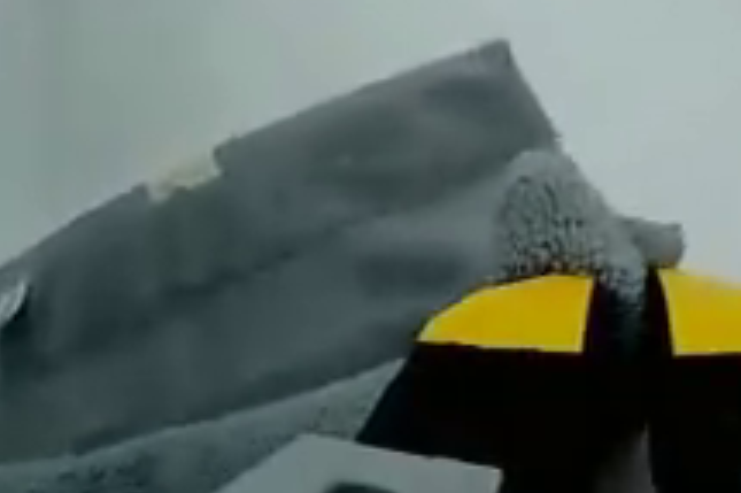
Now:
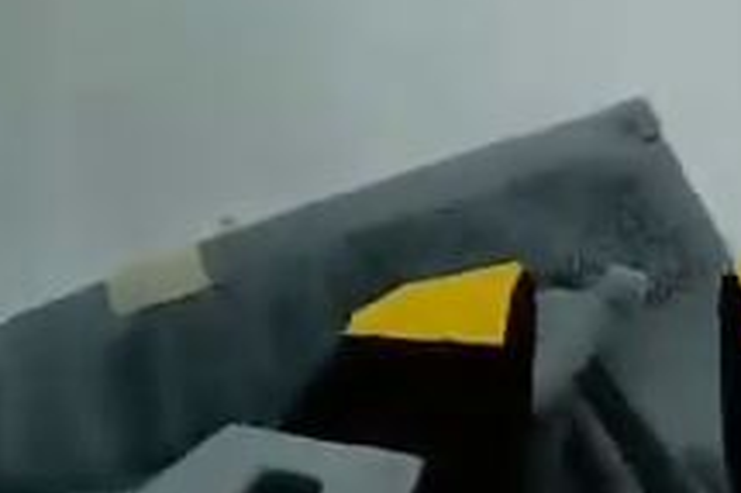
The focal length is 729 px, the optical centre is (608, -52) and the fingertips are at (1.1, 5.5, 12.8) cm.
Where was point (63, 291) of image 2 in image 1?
[112, 195]
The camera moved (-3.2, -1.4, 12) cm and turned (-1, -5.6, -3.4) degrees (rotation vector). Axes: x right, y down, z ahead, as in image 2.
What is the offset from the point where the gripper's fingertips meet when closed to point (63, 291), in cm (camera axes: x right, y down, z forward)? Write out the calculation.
Same point in image 1: (112, 195)
Lens distortion: too large to triangulate
Estimated depth ≈ 17.1 cm
Right of the camera ≈ -18.1 cm
Down from the camera ≈ 11.4 cm
From the fingertips = (right, down, depth) - fingertips = (-18.1, 11.4, 17.1) - (1.1, 5.5, 12.8) = (-19.2, 5.9, 4.3) cm
Is that point where the fingertips would close? no
